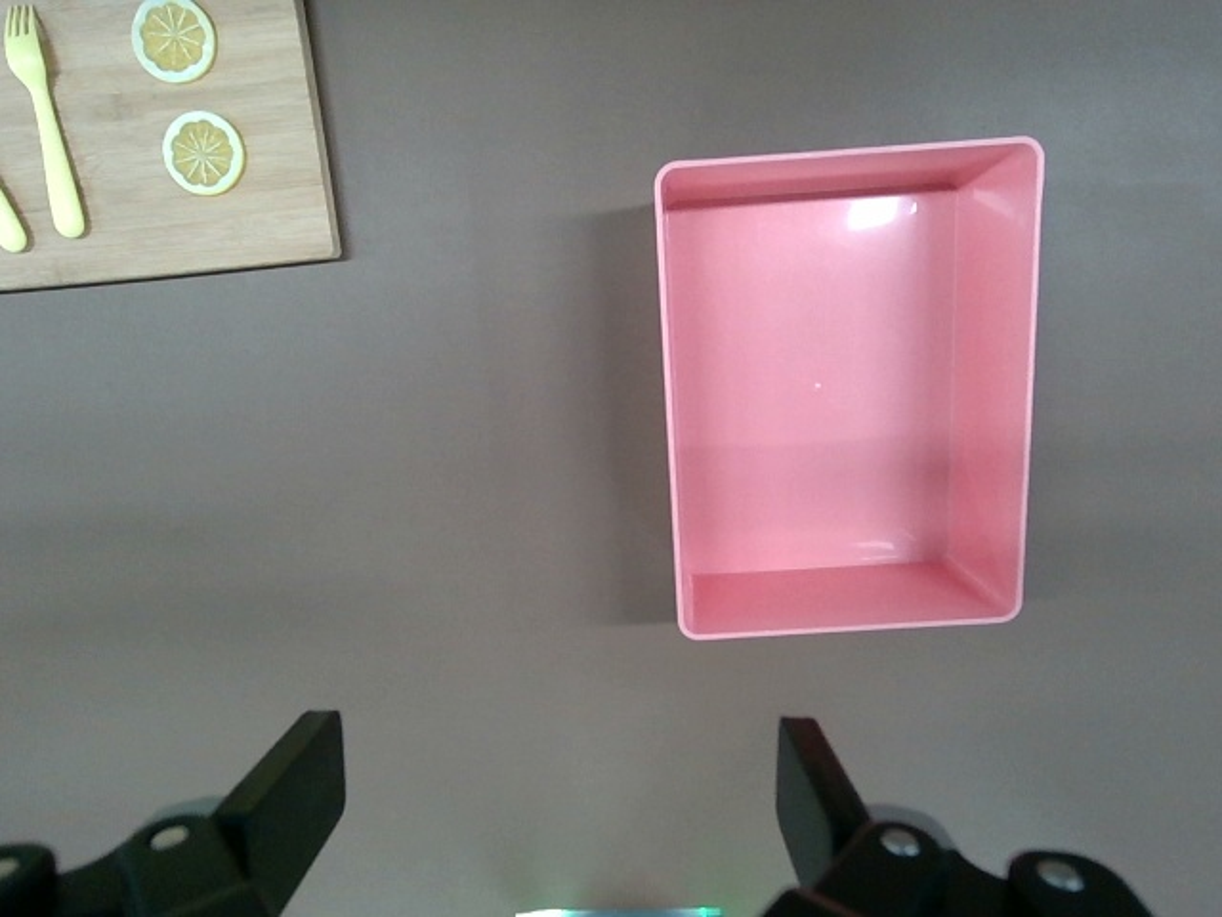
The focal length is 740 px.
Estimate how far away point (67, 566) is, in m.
0.630
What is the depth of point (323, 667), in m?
0.648
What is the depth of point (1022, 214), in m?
0.478
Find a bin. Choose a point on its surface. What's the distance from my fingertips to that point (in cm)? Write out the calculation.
Where the fingertips would meet: pixel (567, 730), depth ≈ 16.4 cm
Bin: pixel (993, 383), depth ≈ 52.9 cm
Ahead = object depth - fingertip depth = 52.9 - 16.4 = 36.5 cm
Right of the fingertips ≈ 28.3 cm
Down from the fingertips ≈ -11.6 cm
Total distance = sqrt(ahead^2 + right^2 + down^2) = sqrt(36.5^2 + 28.3^2 + (-11.6)^2) = 47.6 cm
